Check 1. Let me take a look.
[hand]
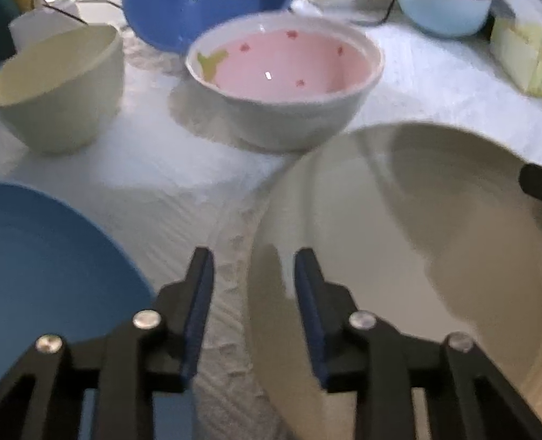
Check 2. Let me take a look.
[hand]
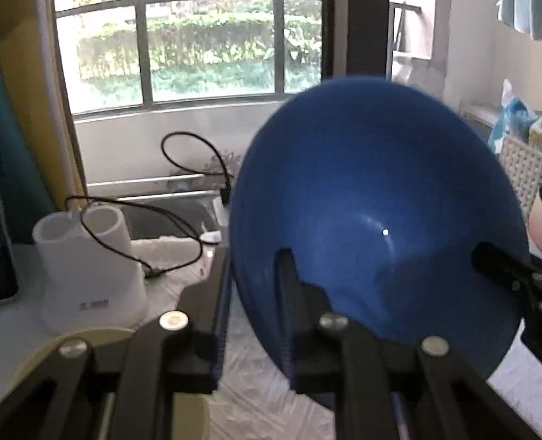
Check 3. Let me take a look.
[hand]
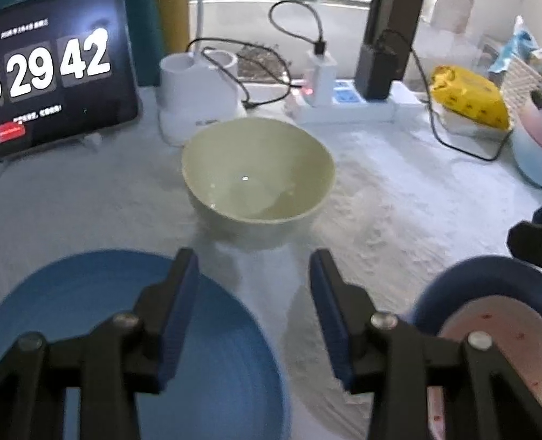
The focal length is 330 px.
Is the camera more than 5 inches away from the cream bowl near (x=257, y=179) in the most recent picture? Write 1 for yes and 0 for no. 1
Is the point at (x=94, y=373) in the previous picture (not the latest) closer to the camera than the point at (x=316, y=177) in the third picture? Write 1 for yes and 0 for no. 1
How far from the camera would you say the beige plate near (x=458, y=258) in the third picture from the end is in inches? 5.8 inches.
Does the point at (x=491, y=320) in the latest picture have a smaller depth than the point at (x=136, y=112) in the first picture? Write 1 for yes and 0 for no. 1
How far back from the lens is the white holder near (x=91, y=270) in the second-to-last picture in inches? 10.1 inches.
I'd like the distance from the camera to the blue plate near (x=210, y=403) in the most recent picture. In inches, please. 7.1 inches.
